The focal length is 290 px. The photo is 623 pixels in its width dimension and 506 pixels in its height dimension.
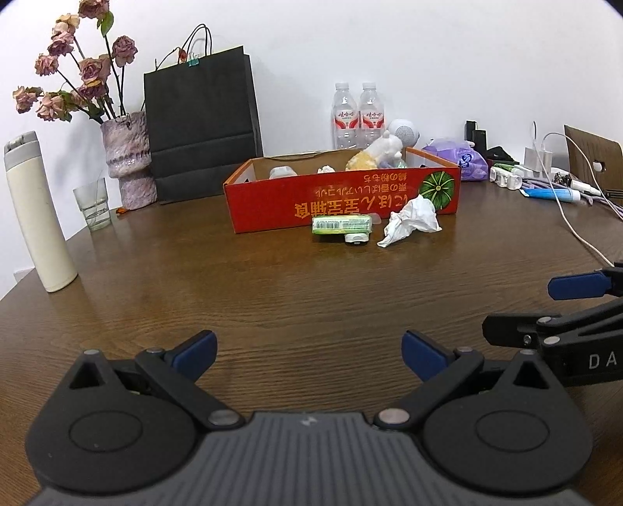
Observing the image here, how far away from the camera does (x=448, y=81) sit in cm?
62.4

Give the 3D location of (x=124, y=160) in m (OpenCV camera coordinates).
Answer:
(-0.440, -0.237, 0.559)

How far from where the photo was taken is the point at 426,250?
304mm

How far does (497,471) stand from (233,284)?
27.0cm

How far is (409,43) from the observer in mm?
575

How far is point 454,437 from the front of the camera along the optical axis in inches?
1.80

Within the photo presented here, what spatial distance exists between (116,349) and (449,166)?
47.5 centimetres

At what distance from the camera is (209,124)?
55.5cm

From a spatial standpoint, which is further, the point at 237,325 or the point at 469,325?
the point at 237,325

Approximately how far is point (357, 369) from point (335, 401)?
0.093 ft

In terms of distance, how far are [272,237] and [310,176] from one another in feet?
0.302

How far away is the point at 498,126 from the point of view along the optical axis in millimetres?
680

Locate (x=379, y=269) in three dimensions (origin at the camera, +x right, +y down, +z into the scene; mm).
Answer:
(68, 9, 280)

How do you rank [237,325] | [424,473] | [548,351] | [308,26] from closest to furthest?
[424,473]
[548,351]
[237,325]
[308,26]

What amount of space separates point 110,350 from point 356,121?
2.151 ft

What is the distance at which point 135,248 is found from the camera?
0.394 metres

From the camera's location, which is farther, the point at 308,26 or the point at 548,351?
the point at 308,26

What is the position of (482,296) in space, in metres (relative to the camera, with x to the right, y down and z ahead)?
(0.152, 0.031, 0.222)

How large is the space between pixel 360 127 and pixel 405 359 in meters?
0.627

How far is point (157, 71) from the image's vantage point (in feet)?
1.614

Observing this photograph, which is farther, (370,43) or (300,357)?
(370,43)

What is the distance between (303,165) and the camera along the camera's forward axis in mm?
567

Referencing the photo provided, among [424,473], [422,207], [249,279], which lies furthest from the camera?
[422,207]
